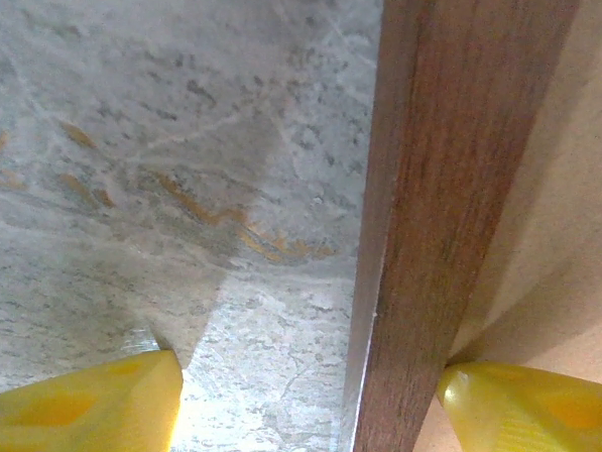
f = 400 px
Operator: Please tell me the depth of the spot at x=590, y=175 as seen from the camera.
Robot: 6.1 centimeters
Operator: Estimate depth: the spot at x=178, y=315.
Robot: 7.9 centimeters
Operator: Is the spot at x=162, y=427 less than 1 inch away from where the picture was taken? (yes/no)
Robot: no
